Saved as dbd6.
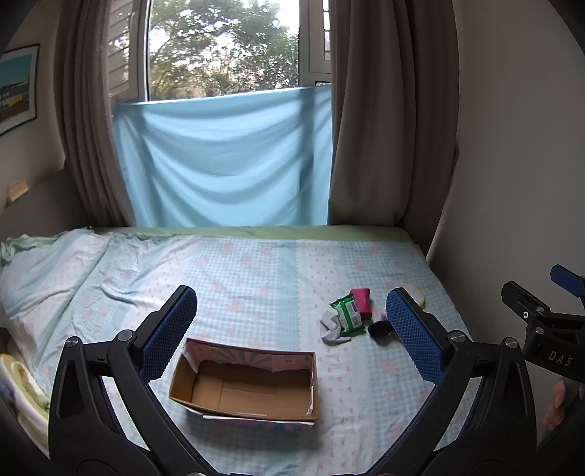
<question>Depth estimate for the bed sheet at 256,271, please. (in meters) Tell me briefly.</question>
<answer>About 0.806m.</answer>
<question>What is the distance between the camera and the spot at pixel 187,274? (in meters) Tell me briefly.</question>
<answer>0.780m from the camera.</answer>
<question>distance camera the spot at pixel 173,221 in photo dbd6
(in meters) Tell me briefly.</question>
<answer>It's roughly 1.301m from the lens.</answer>
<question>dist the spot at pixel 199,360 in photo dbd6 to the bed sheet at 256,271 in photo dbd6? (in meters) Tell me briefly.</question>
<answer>Somewhere around 0.395m.</answer>
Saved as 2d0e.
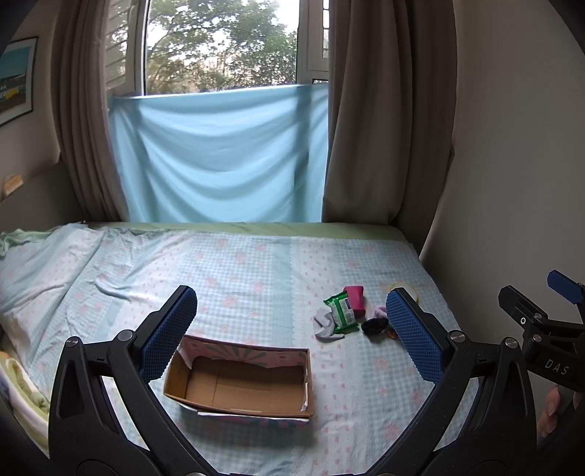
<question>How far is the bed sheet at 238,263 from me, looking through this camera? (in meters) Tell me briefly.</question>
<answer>It's 0.818m away.</answer>
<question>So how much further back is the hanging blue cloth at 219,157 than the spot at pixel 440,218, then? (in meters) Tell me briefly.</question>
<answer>Close to 0.180m.</answer>
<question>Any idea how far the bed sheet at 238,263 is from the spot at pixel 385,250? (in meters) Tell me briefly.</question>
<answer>They're about 0.600m apart.</answer>
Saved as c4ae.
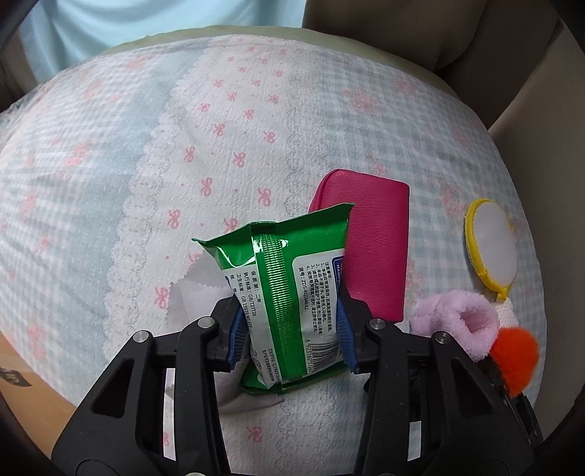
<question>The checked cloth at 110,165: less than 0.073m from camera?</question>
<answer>No.</answer>
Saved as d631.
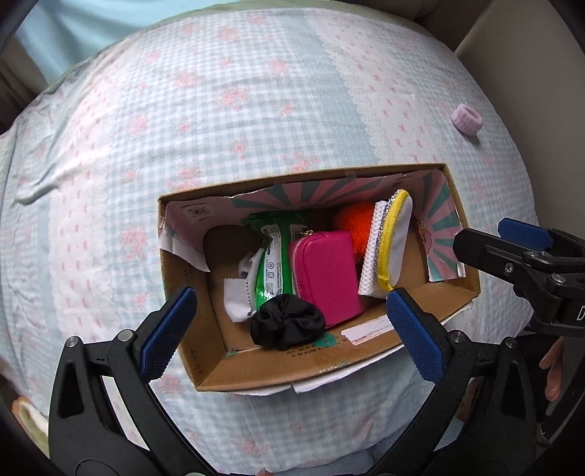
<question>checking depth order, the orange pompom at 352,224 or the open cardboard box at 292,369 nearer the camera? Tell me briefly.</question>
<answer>I'd say the open cardboard box.</answer>
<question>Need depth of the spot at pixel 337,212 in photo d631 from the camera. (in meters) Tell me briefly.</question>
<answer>I'd estimate 0.257m.</answer>
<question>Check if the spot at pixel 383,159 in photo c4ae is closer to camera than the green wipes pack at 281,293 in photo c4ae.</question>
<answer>No.</answer>
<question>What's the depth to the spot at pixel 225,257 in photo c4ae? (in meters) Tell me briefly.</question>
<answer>It's 0.089m away.</answer>
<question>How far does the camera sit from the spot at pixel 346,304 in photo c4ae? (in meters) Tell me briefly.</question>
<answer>Depth: 0.091m.</answer>
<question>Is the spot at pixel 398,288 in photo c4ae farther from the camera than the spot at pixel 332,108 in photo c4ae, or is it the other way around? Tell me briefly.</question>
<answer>It would be the spot at pixel 332,108 in photo c4ae.</answer>
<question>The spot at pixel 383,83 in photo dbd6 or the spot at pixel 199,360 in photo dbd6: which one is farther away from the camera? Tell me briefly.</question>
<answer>The spot at pixel 383,83 in photo dbd6 sits farther back.</answer>
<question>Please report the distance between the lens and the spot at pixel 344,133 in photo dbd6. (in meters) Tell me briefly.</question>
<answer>About 0.832m from the camera.</answer>
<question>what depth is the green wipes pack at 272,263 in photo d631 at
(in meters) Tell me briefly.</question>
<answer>Looks like 0.233m.</answer>
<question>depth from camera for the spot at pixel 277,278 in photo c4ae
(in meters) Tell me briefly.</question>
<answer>The spot at pixel 277,278 in photo c4ae sits about 0.090m away.</answer>
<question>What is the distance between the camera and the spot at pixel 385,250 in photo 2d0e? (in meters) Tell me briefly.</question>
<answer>It's about 0.886m away.</answer>
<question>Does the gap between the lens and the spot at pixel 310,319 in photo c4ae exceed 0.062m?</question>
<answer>Yes.</answer>
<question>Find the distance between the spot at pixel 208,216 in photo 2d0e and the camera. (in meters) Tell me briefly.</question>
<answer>Somewhere near 1.274m.</answer>
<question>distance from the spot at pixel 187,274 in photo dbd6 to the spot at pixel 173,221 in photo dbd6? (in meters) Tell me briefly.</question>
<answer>approx 0.672m</answer>
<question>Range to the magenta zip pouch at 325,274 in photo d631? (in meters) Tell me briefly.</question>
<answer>It's about 0.218m away.</answer>
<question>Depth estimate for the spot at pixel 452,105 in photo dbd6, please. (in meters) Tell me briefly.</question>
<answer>I'd say 0.687m.</answer>
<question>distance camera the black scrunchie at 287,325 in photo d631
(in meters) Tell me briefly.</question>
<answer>It's 0.202m away.</answer>
